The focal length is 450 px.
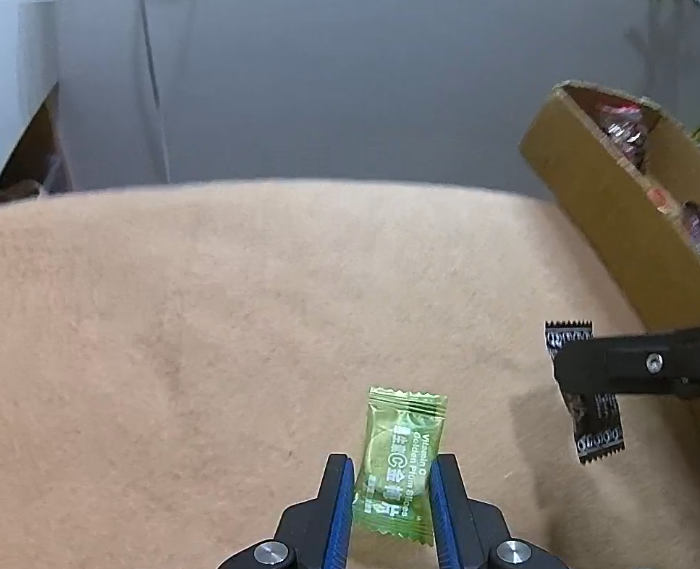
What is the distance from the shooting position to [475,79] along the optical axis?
23.61 inches

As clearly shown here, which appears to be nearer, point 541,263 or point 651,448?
point 651,448

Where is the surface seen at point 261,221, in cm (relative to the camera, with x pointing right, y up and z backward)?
(-4.2, 3.1, -20.8)

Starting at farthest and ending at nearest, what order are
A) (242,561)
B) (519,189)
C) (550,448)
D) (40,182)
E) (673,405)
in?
(519,189), (40,182), (673,405), (550,448), (242,561)

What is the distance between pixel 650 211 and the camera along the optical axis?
19.7cm

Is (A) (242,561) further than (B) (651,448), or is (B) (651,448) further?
(B) (651,448)

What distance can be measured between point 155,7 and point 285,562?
1.964 ft

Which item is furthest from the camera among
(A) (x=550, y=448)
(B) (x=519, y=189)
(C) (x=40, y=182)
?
(B) (x=519, y=189)

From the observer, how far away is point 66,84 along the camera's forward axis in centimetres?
49.0

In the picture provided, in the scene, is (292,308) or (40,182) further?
(40,182)

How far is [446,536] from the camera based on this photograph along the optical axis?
0.078 metres

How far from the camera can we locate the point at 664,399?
19.6 cm

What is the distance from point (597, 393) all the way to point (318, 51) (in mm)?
561

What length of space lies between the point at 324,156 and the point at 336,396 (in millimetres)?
585

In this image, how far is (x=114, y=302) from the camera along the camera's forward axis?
0.169 meters

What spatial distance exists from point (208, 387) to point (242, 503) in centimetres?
4.5

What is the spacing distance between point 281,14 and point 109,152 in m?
0.331

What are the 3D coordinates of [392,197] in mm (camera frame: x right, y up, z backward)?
(22, 47, -236)

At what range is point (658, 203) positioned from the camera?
193 millimetres

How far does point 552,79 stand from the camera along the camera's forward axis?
1.962ft

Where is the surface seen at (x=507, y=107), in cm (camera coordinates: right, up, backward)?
(24.2, 29.1, -64.3)

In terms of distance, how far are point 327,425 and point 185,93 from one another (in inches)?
22.13

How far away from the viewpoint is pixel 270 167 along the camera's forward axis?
69.6 cm
